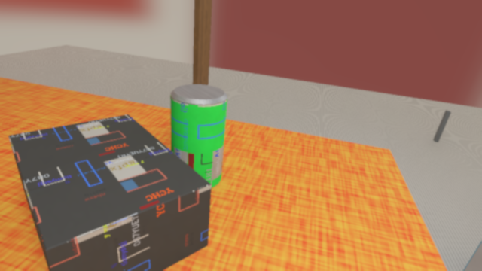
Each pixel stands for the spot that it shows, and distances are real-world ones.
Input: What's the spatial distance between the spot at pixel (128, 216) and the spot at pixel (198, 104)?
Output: approx. 140 millimetres
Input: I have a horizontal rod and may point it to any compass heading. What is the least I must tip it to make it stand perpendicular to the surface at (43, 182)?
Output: approx. 90°
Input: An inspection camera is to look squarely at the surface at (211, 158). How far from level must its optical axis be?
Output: approx. 0°
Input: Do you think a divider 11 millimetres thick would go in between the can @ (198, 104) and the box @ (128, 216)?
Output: yes
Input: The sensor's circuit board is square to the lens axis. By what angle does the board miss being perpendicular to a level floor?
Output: approx. 26°
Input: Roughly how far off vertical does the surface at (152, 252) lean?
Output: approx. 0°
